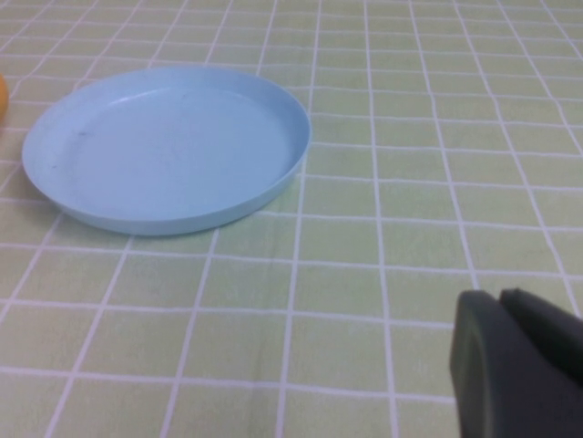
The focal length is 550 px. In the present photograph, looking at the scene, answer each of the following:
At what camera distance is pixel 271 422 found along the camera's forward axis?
0.773ft

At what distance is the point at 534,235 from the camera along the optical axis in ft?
1.07

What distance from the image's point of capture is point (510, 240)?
322mm

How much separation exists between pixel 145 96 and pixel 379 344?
0.27m

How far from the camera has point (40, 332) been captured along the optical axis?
0.878ft

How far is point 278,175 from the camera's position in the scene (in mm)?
354

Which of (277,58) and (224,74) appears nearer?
(224,74)

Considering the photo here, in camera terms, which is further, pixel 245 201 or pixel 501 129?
pixel 501 129

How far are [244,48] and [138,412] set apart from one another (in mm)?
351

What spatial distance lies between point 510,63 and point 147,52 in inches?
12.48

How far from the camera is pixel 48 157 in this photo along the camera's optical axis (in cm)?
35.8

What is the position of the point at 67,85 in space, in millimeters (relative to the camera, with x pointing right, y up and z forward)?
(-172, 112, 441)

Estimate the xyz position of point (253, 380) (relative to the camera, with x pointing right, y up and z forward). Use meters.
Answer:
(-0.014, -0.071, 0.251)

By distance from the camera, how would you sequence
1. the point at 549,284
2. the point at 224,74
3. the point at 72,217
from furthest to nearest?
1. the point at 224,74
2. the point at 72,217
3. the point at 549,284

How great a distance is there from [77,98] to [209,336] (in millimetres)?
221

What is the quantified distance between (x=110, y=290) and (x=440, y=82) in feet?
1.03

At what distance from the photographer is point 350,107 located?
0.42 metres

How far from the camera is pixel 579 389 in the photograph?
0.08m

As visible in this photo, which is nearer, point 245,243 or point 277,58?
point 245,243

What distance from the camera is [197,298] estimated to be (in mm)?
285

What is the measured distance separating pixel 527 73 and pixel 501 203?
0.18m

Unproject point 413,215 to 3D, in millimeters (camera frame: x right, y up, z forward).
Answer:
(79, 6, 335)

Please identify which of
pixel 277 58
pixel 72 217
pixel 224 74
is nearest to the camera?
pixel 72 217
